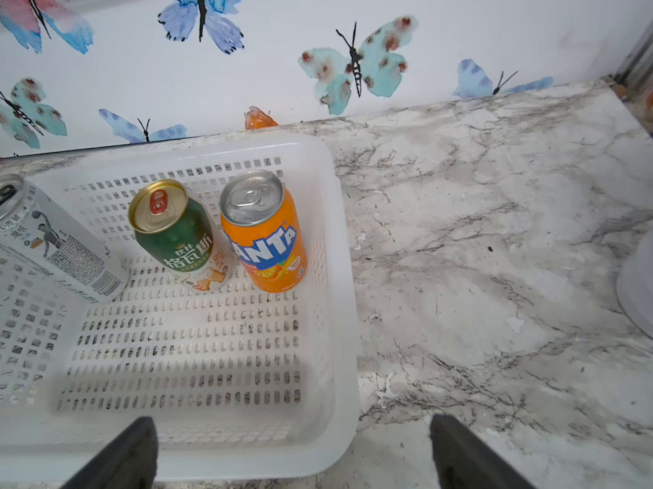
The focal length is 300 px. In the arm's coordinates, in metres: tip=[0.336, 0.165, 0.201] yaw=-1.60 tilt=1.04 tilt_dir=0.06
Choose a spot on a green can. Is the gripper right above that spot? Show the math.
Green can: at (177, 235)
Going straight down, the gripper lands at: (312, 452)
Offset right in the image ~ -0.105 m
Offset up in the image ~ 0.145 m
Image right, in the arm's axes = (cos(yaw), sin(yaw)) = (cos(-1.60), sin(-1.60)) = (-0.029, -1.000)
Image up, in the arm's axes = (-sin(yaw), cos(yaw)) = (1.000, -0.029)
Move = offset right * image right + offset up * image up = -0.105 * (-0.029, -1.000) + 0.145 * (1.000, -0.029) = (0.148, 0.101) m
Goal = tip + move = (0.336, 0.165) + (0.148, 0.101) = (0.484, 0.266) m
Length of the move = sqrt(0.148**2 + 0.101**2) = 0.179 m
Lined up (within 0.02 m)? 0.179 >= 0.02, so no
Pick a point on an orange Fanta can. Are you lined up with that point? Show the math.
Orange Fanta can: at (258, 208)
Going straight down, the gripper lands at: (312, 452)
Offset right in the image ~ -0.034 m
Offset up in the image ~ 0.153 m
Image right, in the arm's axes = (cos(yaw), sin(yaw)) = (cos(-1.60), sin(-1.60)) = (-0.029, -1.000)
Image up, in the arm's axes = (-sin(yaw), cos(yaw)) = (1.000, -0.029)
Move = offset right * image right + offset up * image up = -0.034 * (-0.029, -1.000) + 0.153 * (1.000, -0.029) = (0.154, 0.030) m
Goal = tip + move = (0.336, 0.165) + (0.154, 0.030) = (0.490, 0.195) m
Length of the move = sqrt(0.154**2 + 0.030**2) = 0.157 m
Lined up (within 0.02 m)? 0.157 >= 0.02, so no
